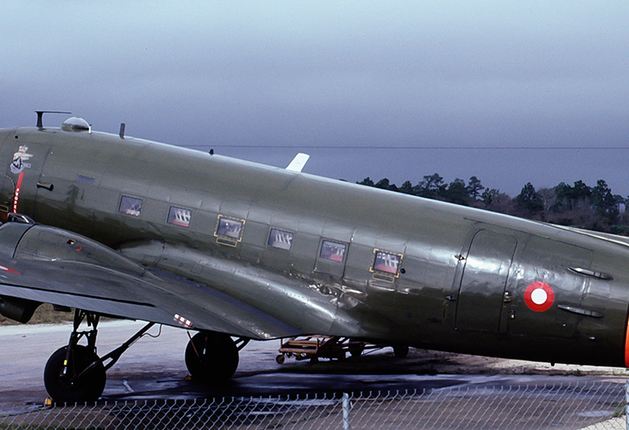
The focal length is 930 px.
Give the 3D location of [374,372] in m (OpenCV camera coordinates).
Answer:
(1.56, 4.08, 23.98)

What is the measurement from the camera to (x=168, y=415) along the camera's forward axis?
18847 mm

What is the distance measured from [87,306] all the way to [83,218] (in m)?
4.16

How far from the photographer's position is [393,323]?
18.0 metres

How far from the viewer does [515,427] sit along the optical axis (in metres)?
16.3

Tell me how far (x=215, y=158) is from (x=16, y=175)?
4.69 m

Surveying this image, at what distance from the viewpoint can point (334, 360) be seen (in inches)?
991

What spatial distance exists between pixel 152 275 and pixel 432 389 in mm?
6840

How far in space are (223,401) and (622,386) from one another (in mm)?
8843

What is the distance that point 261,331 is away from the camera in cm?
1805

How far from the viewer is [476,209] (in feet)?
60.7

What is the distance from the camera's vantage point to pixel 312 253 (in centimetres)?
1869

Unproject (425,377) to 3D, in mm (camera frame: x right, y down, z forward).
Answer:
(2781, 4090, 23207)

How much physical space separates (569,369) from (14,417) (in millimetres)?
13541

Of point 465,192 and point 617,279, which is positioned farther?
point 465,192

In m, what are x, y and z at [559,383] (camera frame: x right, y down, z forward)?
(5.69, 3.93, 21.21)

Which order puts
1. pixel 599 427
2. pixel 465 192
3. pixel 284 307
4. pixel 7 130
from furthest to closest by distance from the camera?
pixel 465 192
pixel 7 130
pixel 284 307
pixel 599 427

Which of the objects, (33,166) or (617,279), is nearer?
(617,279)

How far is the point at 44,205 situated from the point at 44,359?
6.51m

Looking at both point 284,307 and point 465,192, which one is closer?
point 284,307

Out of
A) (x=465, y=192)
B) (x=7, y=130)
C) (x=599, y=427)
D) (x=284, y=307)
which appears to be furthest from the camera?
(x=465, y=192)

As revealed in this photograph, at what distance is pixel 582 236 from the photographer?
17.4 metres

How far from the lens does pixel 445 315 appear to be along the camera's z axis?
17.5 m
